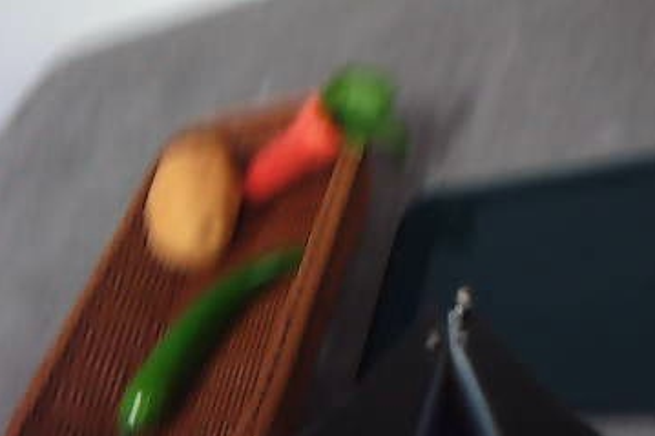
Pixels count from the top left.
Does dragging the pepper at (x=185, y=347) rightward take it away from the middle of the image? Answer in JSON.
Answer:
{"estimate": "no"}
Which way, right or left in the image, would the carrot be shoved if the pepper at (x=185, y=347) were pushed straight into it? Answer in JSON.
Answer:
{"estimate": "right"}
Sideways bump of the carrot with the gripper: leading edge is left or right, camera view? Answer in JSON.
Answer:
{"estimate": "left"}
